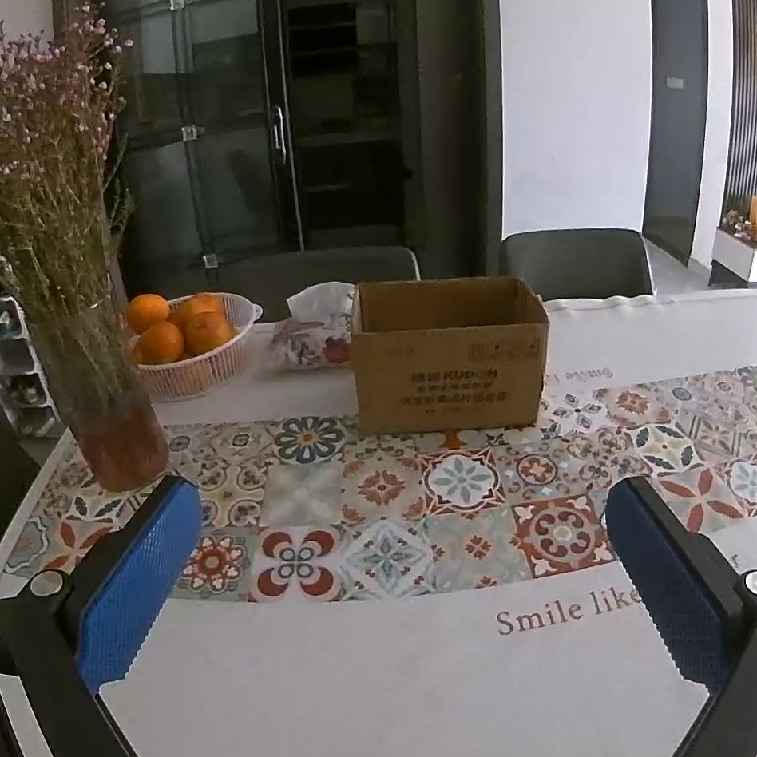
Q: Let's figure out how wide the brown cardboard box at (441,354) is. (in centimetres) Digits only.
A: 23.3
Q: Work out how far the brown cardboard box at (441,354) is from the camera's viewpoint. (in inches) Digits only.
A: 22.6
